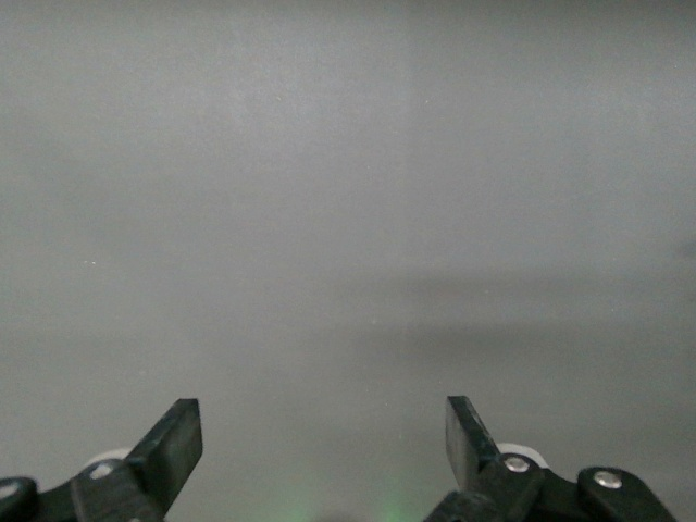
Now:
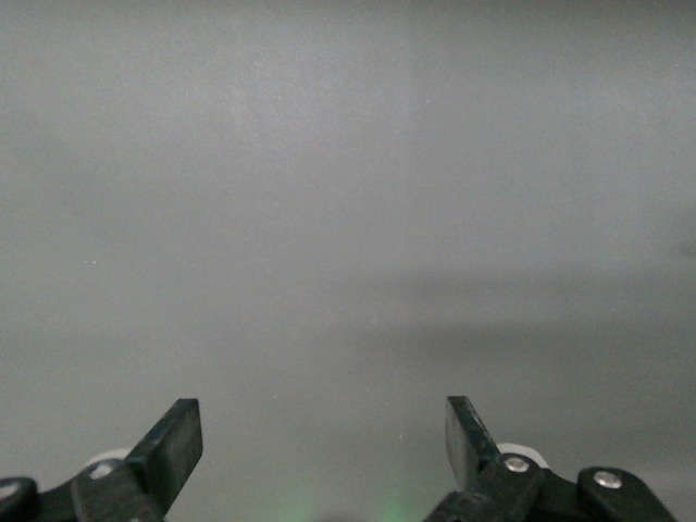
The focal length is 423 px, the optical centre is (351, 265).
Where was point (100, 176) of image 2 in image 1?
[100, 177]
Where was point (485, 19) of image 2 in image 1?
[484, 19]
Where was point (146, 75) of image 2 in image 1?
[145, 76]
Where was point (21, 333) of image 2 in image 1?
[21, 334]
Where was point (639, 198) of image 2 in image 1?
[638, 198]
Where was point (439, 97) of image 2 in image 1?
[438, 97]
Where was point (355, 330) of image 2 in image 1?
[354, 330]
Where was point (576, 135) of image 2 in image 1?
[575, 135]
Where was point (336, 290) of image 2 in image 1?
[336, 291]
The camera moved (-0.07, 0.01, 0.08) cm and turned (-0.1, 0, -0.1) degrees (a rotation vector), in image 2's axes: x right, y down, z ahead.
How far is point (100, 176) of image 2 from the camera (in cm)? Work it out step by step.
In image 1: (100, 177)
Lens distortion: small
Corrected for the turn = (100, 177) rotated by (0.1, 0, 0.1) degrees = (100, 176)
Disparity in x = 100 − 100 = 0 px, too small to triangulate
Estimated depth ≈ 54.6 cm
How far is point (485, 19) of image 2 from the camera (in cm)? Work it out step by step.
In image 1: (484, 19)
Lens distortion: small
Corrected for the turn = (484, 19) rotated by (0.1, 0, 0.1) degrees = (485, 18)
Disparity in y = 18 − 19 = -1 px, too small to triangulate
Estimated depth ≈ 49.4 cm
